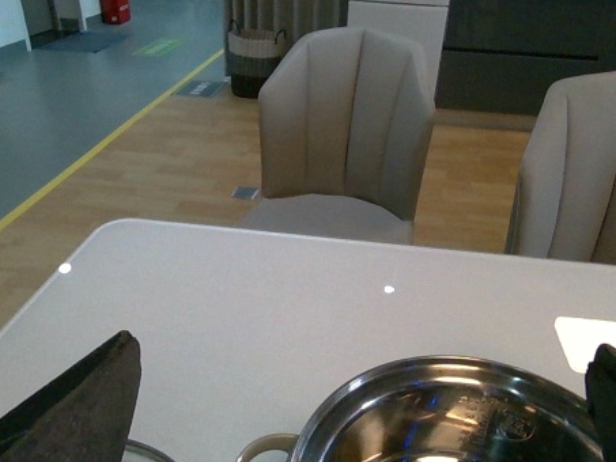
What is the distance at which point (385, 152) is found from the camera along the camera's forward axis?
1454 millimetres

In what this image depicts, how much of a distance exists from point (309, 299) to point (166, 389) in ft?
0.710

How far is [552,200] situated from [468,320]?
1.860ft

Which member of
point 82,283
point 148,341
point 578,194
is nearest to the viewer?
point 148,341

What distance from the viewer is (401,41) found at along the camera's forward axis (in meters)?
1.321

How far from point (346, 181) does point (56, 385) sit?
1490 millimetres

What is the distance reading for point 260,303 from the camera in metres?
0.690

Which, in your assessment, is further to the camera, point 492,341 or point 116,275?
point 116,275

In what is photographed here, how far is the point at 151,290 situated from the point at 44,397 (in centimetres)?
65.6

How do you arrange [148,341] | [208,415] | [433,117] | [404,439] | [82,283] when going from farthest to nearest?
[433,117], [82,283], [148,341], [208,415], [404,439]

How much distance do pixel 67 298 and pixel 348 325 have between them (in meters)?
0.361

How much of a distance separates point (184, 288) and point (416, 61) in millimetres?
879

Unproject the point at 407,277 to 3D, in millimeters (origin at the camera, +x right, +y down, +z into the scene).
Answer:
(136, 64, 742)

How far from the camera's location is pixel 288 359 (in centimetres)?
60.1

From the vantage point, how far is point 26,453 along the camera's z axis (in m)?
0.068

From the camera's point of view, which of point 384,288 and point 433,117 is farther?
point 433,117

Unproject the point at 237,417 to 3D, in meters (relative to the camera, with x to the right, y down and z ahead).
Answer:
(-0.069, 0.183, 0.526)

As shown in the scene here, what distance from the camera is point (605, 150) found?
1.118 meters

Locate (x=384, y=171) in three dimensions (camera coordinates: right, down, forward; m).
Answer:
(0.206, -0.160, 1.475)

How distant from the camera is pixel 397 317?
670 mm

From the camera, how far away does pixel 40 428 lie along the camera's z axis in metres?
0.072

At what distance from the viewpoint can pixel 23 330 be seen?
2.087ft

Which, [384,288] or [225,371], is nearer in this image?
[225,371]
